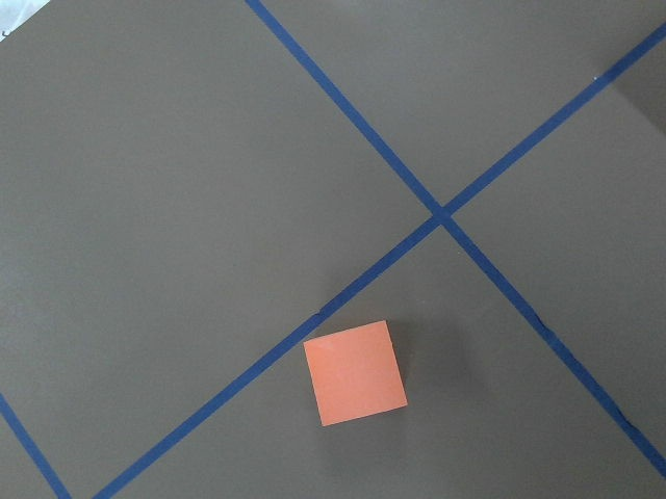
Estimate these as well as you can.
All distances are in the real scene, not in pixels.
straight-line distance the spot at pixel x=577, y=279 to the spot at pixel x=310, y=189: 24 centimeters.
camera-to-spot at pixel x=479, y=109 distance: 42 centimeters.
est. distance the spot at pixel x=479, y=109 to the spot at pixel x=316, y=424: 30 centimeters.
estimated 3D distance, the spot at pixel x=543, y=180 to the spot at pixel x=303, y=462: 31 centimeters.
